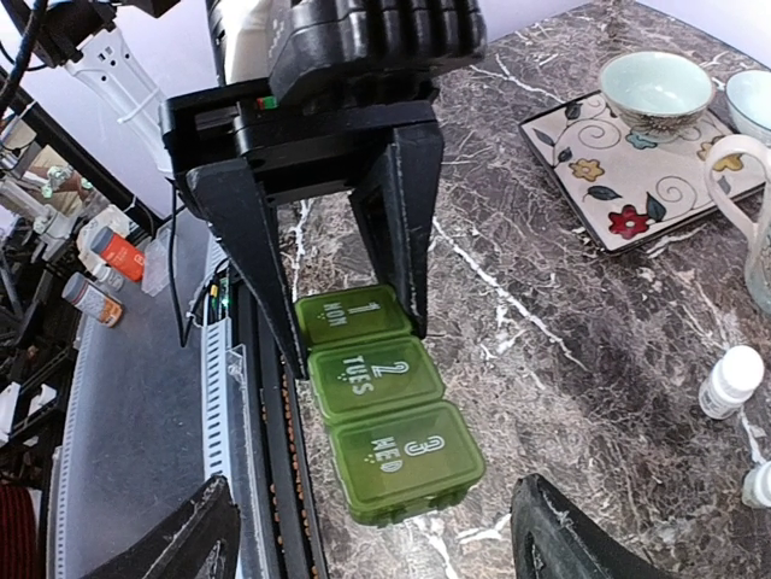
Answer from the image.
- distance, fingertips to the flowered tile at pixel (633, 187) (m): 0.36
